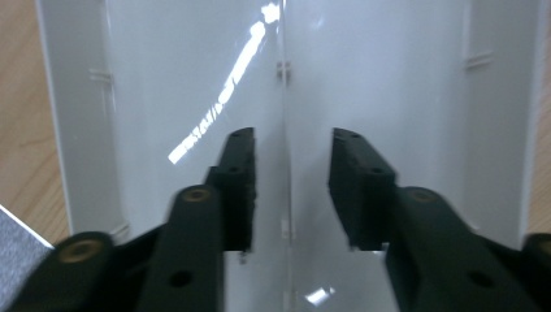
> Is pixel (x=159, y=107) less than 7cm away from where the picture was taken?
no
